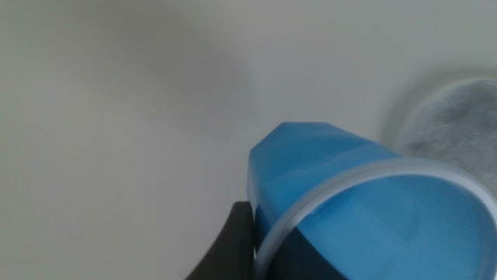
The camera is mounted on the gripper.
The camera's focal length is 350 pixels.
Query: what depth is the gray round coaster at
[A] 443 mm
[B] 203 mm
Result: [B]
